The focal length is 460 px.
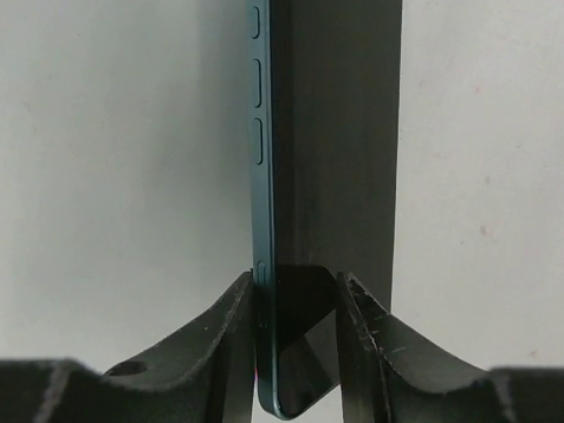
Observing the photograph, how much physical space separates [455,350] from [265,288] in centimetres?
10.9

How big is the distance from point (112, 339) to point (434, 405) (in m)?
0.16

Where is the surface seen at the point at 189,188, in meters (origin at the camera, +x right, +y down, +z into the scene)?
(-0.033, -0.008, 0.170)

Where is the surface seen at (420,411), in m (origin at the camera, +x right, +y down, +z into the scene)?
(0.015, 0.021, 0.047)

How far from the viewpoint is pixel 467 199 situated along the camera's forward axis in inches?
7.14

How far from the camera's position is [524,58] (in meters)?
0.17

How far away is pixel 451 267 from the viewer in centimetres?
18.6

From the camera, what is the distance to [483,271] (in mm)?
188

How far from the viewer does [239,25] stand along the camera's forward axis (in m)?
0.16

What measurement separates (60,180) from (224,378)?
4.65 inches

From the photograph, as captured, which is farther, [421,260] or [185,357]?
[421,260]

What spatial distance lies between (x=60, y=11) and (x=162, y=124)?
47 millimetres

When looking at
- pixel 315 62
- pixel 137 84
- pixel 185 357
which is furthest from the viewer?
pixel 137 84

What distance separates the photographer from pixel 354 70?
15.6 centimetres

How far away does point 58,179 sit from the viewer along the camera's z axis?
165 millimetres

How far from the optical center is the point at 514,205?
0.18 m

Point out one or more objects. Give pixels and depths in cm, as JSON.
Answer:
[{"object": "dark teal phone", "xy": [331, 123], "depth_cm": 14.7}]
